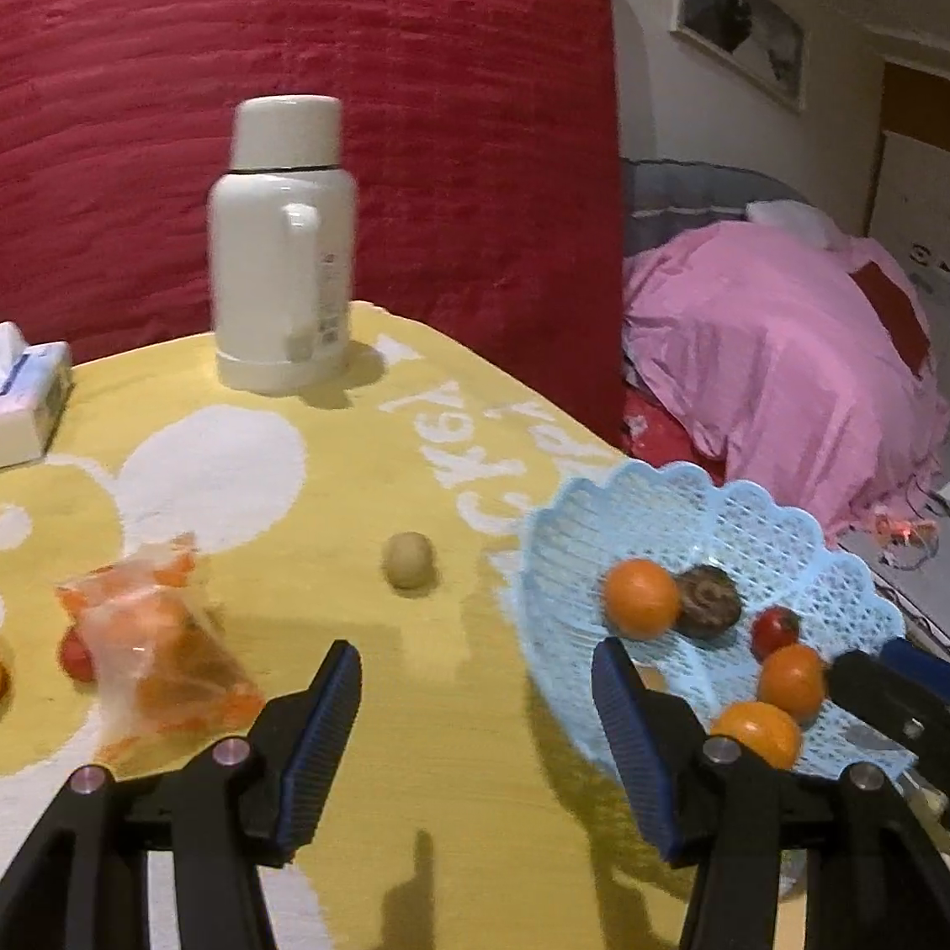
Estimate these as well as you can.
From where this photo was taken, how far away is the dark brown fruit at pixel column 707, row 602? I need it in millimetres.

approx. 243 millimetres

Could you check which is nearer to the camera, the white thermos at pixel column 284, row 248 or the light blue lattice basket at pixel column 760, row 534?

the light blue lattice basket

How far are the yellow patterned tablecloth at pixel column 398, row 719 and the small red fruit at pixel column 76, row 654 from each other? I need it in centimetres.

approx. 14.9 centimetres

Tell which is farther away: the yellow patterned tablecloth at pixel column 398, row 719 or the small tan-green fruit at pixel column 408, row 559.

the small tan-green fruit

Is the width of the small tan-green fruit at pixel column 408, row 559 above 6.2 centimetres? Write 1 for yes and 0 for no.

0

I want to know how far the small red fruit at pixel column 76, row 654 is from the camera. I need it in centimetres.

approx. 17.2 centimetres

